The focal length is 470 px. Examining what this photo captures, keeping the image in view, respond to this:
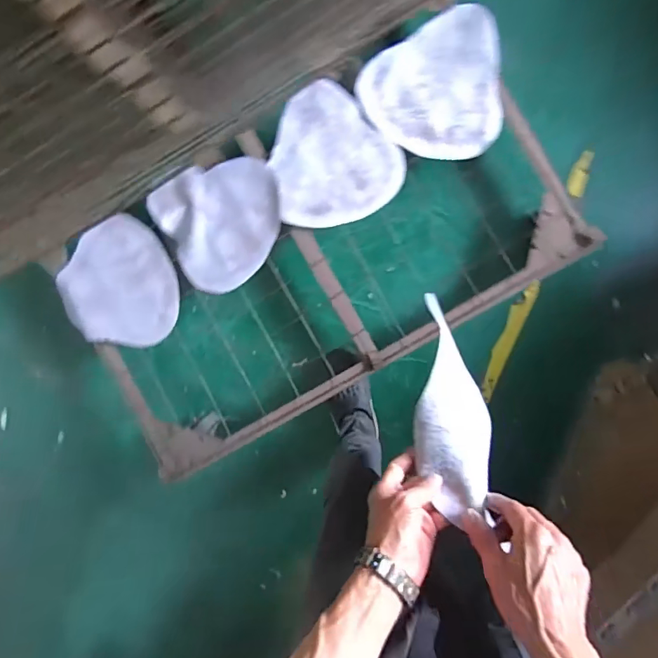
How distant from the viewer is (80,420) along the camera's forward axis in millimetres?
1371

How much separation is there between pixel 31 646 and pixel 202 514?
2.206 ft

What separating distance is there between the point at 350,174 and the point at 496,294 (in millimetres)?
451

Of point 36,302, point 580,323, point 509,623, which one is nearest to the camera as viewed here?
point 509,623

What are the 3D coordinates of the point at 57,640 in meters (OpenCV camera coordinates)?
(-0.793, 0.908, 1.457)

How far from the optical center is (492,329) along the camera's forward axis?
1.236 metres

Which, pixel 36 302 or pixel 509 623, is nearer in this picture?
pixel 509 623

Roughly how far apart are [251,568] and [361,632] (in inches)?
42.87

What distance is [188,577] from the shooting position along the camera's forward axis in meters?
1.425

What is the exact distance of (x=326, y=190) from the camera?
45.23 inches

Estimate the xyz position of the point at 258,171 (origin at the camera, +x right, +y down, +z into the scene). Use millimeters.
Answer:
(-173, -388, 1151)

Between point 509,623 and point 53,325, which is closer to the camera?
point 509,623

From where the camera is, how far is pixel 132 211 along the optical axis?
1.211 meters

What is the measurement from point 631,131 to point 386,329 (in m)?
0.830

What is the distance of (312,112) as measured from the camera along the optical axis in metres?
1.135

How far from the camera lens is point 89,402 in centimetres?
137.0

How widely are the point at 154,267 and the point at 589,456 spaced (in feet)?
3.895

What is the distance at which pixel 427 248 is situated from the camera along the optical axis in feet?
4.056

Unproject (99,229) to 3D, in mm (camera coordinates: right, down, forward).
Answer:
(-587, -257, 1216)

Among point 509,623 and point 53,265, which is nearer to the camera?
point 509,623

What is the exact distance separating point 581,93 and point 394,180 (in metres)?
0.611

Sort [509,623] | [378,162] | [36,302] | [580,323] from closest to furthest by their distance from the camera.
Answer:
[509,623]
[378,162]
[580,323]
[36,302]

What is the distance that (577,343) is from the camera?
124.7 centimetres
